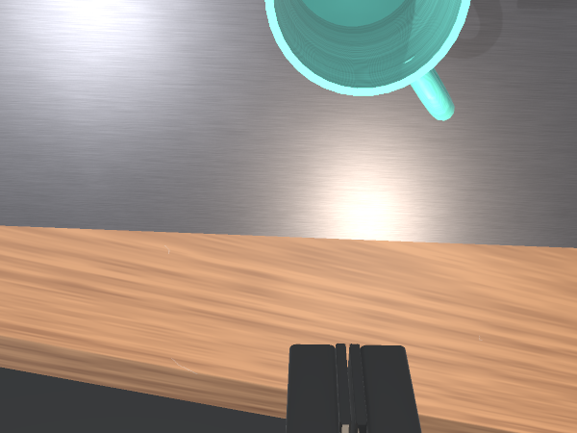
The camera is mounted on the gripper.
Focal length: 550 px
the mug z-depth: 0.250 m.
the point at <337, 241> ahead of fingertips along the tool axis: 0.207 m.
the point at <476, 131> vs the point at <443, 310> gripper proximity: The point at <476, 131>.
